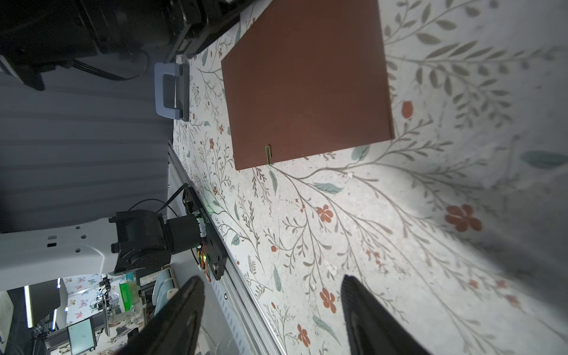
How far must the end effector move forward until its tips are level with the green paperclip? 15 centimeters.
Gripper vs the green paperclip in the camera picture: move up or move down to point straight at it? Up.
